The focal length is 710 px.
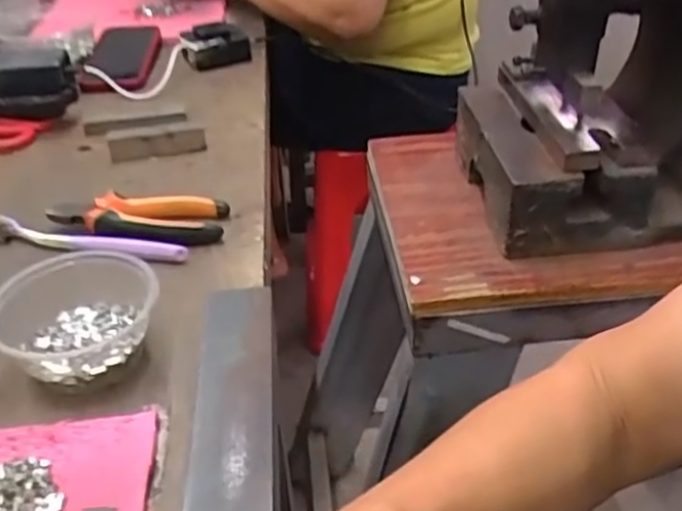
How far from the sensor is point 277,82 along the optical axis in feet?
4.251

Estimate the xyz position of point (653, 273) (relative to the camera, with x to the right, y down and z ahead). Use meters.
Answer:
(0.273, 0.016, 0.608)

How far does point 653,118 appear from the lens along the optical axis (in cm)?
63.7

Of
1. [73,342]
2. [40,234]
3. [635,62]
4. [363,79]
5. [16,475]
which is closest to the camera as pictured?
[16,475]

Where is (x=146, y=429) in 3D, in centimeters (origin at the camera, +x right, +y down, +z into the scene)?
(-11.8, 10.7, 43.9)

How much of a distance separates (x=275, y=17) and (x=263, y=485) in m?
0.821

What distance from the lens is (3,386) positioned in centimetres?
48.1

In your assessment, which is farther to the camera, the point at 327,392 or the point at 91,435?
the point at 327,392

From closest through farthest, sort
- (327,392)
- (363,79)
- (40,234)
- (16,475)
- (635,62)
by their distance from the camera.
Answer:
1. (16,475)
2. (40,234)
3. (635,62)
4. (327,392)
5. (363,79)

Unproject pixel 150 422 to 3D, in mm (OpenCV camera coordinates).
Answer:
(-117, 103, 444)

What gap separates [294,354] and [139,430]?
39.50 inches

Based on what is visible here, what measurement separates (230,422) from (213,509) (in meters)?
0.062

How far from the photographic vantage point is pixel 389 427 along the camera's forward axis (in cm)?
67.4

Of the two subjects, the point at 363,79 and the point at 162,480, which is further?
the point at 363,79

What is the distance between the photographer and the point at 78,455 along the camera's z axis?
1.385ft

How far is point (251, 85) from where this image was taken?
2.893ft

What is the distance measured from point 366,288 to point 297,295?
535 millimetres

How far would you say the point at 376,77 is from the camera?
52.84 inches

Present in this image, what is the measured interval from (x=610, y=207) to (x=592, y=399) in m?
0.277

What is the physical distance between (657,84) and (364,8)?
20.42 inches

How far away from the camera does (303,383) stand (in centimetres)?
142.3

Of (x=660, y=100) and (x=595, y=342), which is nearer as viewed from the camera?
(x=595, y=342)

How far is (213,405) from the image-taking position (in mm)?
458
